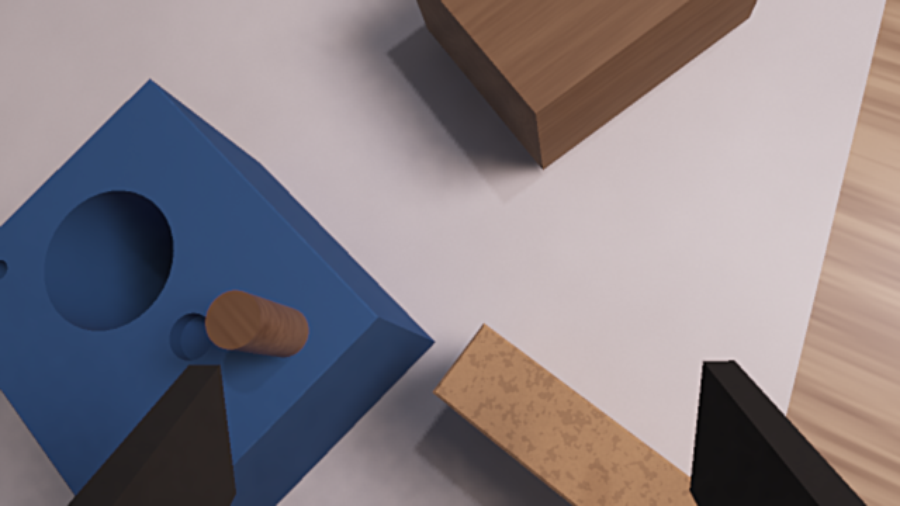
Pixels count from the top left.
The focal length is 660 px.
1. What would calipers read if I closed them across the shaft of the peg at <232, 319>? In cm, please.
Around 1.2 centimetres.
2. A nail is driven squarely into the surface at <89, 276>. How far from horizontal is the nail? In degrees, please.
Around 0°.
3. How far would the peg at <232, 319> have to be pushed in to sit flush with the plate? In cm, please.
Around 2.6 centimetres.
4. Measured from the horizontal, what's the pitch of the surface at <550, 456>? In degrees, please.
Around 0°.
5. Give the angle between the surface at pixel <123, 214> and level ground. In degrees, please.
Around 90°.
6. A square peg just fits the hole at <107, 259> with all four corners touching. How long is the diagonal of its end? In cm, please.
Around 3.8 centimetres.
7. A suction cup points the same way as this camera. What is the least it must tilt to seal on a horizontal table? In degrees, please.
Around 16°.
